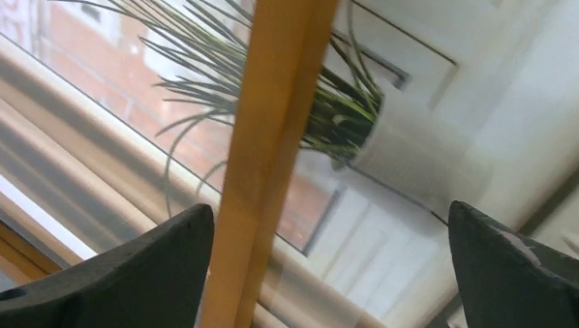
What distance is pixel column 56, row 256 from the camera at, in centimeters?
roughly 33 centimeters
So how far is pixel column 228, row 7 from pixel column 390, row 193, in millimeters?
roughly 96 millimeters
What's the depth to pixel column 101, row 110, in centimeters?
roughly 23 centimeters
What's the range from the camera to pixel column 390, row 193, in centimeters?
roughly 16 centimeters
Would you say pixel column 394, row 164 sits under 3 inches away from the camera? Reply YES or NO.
NO
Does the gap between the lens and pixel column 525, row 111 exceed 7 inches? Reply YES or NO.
NO
